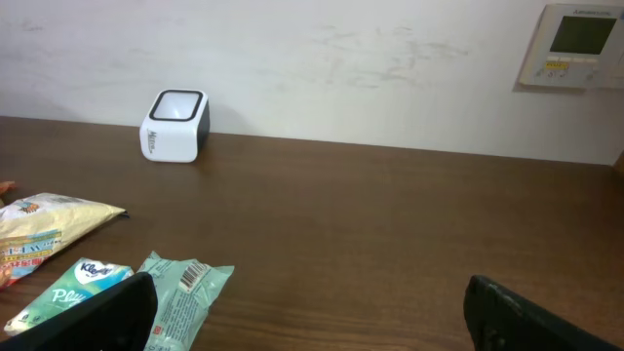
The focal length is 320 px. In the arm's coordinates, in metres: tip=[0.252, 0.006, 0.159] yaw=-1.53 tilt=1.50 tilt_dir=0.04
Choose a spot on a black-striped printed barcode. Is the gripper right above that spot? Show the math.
Black-striped printed barcode: pixel (196, 269)
Spot straight below the gripper: below the picture
Gap right in the picture: about -0.092 m
Gap up in the picture: about 0.131 m
Picture right, in the arm's axes = (cos(yaw), sin(yaw)) = (cos(-1.53), sin(-1.53)) = (0.041, -0.999)
Picture up, in the arm's axes = (-sin(yaw), cos(yaw)) = (0.999, 0.041)
Move = gap right * picture right + gap up * picture up = -0.092 * (0.041, -0.999) + 0.131 * (0.999, 0.041) = (0.127, 0.097) m
Target = tip + move = (0.252, 0.006) + (0.127, 0.097) = (0.379, 0.103) m
Distance to move = sqrt(0.127^2 + 0.097^2) = 0.160 m
Lined up (within 0.02 m)? 0.160 >= 0.02, so no
